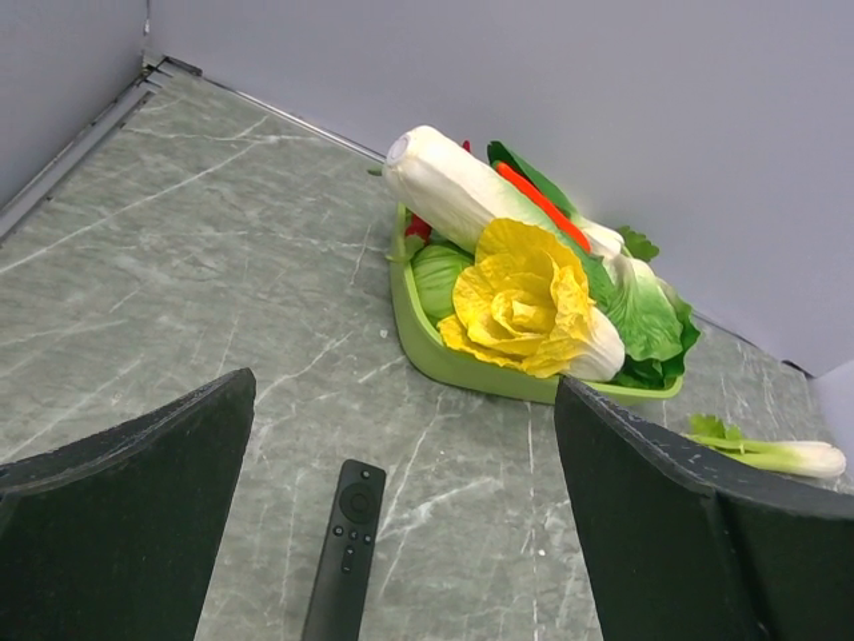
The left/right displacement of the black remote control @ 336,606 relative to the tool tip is 6 cm left.
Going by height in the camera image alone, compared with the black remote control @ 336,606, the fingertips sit higher.
